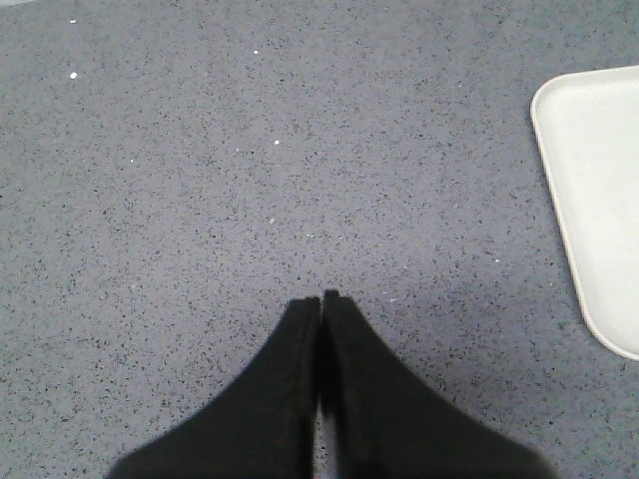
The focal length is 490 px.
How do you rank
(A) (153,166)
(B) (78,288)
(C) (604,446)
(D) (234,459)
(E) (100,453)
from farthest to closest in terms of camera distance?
(A) (153,166), (B) (78,288), (E) (100,453), (C) (604,446), (D) (234,459)

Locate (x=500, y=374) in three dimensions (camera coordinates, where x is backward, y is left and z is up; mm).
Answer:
(-321, -118, -103)

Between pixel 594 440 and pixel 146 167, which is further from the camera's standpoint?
pixel 146 167

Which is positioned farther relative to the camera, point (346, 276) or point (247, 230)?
point (247, 230)

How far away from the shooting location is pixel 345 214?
38.7 cm

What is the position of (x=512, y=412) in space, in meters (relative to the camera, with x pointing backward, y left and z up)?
(-0.311, -0.121, -0.123)

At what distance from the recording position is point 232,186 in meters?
0.41

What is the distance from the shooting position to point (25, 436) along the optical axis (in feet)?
1.16

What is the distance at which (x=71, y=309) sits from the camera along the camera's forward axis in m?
0.39

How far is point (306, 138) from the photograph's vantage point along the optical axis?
0.42m

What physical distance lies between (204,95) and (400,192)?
21.0 centimetres

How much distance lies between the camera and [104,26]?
0.52 m

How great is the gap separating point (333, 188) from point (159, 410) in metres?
0.21

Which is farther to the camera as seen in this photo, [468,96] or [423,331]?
[468,96]

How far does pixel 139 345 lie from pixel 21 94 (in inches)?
12.02

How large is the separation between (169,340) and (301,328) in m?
0.29

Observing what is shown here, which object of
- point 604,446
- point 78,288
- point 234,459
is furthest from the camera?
point 78,288

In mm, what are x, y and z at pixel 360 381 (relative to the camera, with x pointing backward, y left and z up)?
(-81, -7, -27)

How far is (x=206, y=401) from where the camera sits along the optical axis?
34.3 cm

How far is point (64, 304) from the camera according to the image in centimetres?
39.3

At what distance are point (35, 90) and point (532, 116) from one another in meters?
0.47

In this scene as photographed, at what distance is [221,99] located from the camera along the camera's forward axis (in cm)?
45.6

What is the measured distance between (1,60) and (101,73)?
0.13 m
